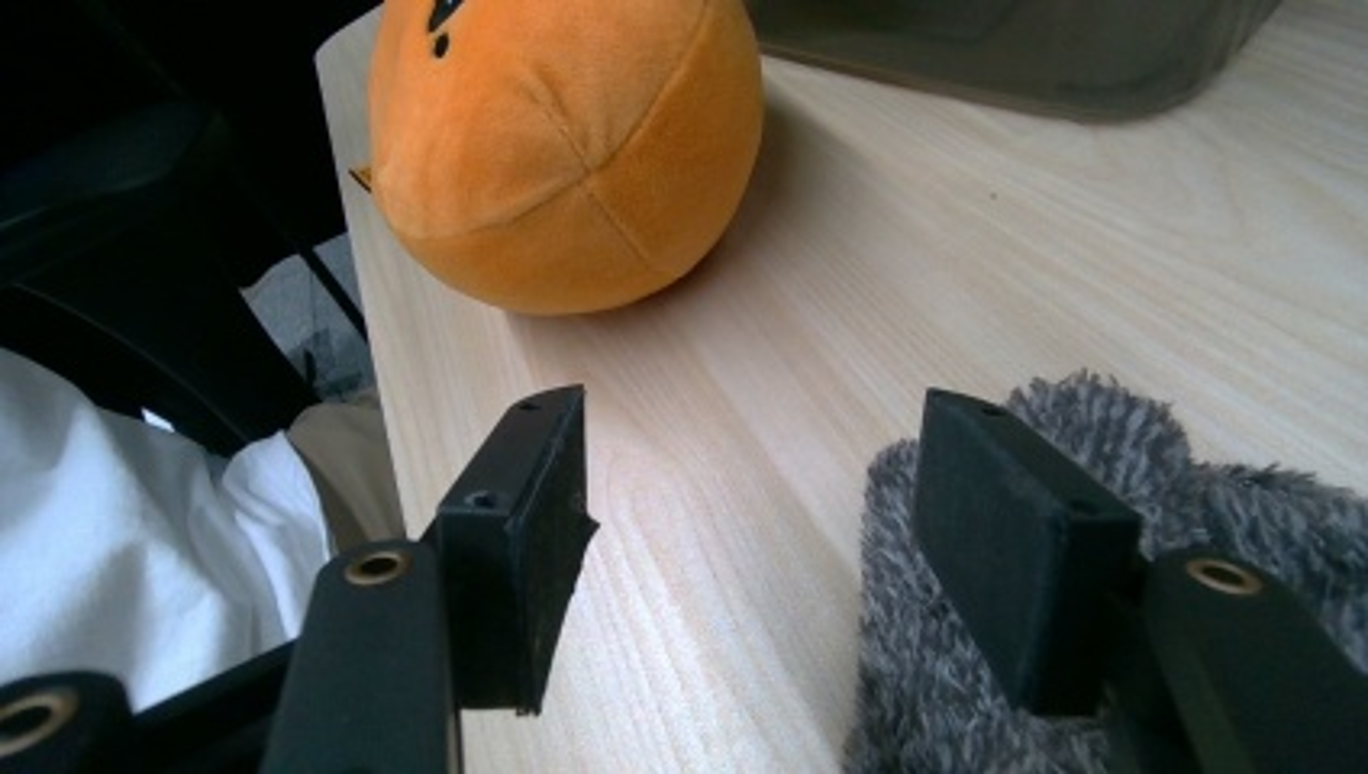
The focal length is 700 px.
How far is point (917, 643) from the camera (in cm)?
12.9
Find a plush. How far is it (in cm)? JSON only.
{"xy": [566, 111], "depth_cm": 16.4}
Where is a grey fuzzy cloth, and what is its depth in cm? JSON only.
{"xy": [937, 724], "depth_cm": 11.9}
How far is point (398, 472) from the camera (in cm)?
23.2
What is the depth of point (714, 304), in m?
0.224
